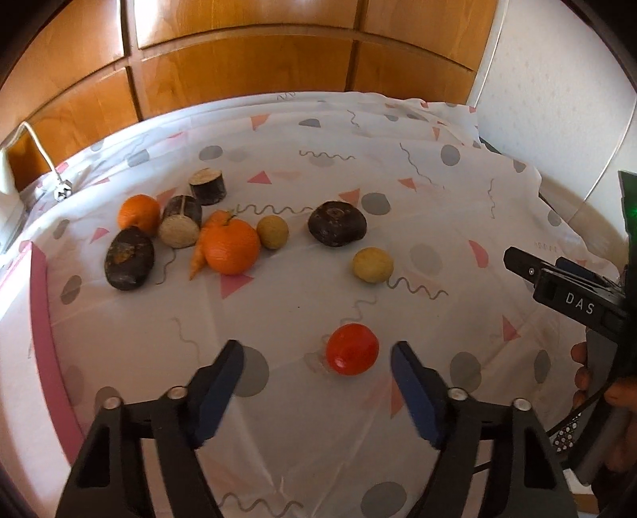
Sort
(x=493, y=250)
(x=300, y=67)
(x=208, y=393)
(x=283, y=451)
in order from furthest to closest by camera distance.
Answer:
(x=300, y=67), (x=493, y=250), (x=283, y=451), (x=208, y=393)

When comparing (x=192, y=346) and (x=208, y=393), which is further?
(x=192, y=346)

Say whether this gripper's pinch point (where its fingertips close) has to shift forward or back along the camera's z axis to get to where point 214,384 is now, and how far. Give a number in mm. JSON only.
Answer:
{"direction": "back", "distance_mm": 56}

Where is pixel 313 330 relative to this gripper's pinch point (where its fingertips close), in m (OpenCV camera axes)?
(-0.002, -0.001, 0.020)

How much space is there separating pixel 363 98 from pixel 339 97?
54 mm

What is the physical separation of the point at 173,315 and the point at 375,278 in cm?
14.1

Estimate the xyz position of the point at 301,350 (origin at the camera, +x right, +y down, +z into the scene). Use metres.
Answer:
(-0.009, 0.044, 0.142)

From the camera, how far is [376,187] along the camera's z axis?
0.24m

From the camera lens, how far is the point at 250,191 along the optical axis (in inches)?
8.71

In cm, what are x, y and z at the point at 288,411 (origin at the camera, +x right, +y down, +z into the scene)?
(-1.5, 7.4, 12.0)

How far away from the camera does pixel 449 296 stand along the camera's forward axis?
174 mm

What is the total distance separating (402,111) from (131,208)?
1.592 feet

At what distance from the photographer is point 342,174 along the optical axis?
25.0 centimetres

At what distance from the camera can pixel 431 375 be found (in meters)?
0.08

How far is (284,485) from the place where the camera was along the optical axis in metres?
0.09

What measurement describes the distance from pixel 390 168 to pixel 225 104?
0.931 ft

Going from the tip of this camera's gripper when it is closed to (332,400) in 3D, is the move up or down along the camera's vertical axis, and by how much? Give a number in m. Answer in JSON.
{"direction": "down", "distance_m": 0.035}

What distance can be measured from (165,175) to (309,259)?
200 millimetres

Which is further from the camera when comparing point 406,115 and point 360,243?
point 406,115

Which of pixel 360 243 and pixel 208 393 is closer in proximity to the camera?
pixel 208 393

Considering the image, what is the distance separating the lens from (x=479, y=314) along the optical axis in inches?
6.55

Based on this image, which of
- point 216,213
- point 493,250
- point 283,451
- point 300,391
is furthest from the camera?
point 493,250

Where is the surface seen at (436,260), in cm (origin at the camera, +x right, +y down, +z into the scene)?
(10.4, -1.4, 19.4)

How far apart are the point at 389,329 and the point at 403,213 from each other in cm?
12.3

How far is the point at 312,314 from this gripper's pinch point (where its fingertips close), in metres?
0.03

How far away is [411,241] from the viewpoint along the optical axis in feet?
0.67

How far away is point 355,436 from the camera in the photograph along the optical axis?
4.49 inches
